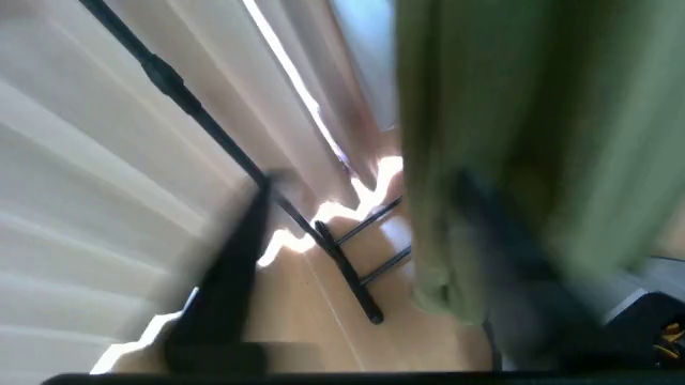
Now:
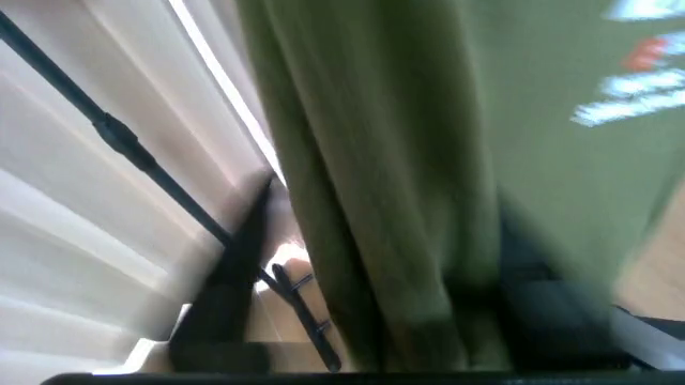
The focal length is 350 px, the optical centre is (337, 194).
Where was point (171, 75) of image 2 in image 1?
[212, 22]
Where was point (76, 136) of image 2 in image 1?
[127, 88]
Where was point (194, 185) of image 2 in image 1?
[237, 138]
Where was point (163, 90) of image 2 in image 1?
[204, 39]
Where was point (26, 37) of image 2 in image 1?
out of view
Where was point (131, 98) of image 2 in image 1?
[175, 48]
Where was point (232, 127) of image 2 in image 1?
[273, 77]
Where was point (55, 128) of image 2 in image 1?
[108, 80]
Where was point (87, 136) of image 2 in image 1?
[136, 88]
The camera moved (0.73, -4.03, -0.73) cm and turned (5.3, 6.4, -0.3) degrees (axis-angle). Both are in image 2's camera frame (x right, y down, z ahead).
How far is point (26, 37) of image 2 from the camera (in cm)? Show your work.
Match in image 1: out of view, so can't triangulate
Depth ~ 36.0 cm
